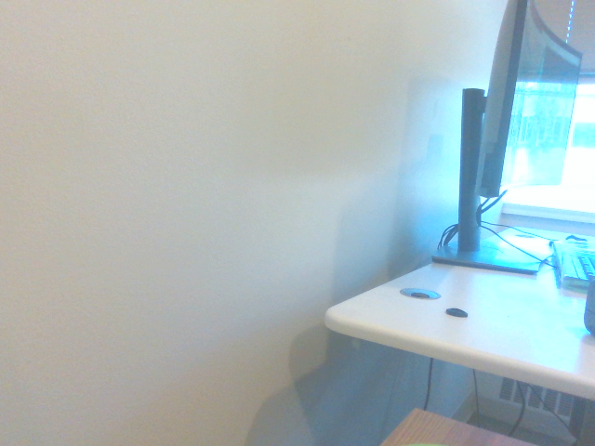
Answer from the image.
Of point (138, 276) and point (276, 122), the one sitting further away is point (276, 122).
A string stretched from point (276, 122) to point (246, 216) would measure 5.0 inches.
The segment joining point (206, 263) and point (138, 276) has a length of 3.9 inches.
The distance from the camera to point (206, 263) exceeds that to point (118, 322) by 3.8 inches.
